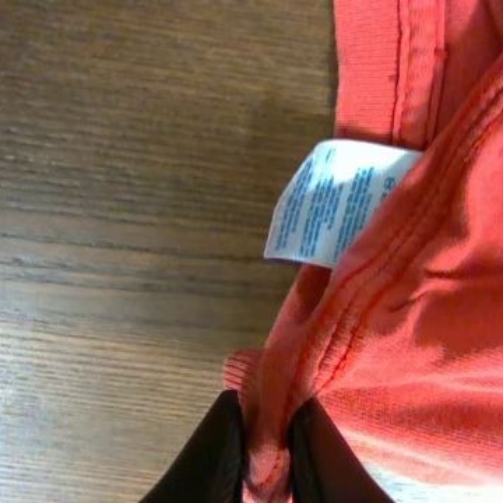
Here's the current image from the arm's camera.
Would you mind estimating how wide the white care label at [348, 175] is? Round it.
about 2 centimetres

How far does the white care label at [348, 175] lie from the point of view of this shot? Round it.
about 11 centimetres

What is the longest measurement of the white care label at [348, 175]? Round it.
about 4 centimetres

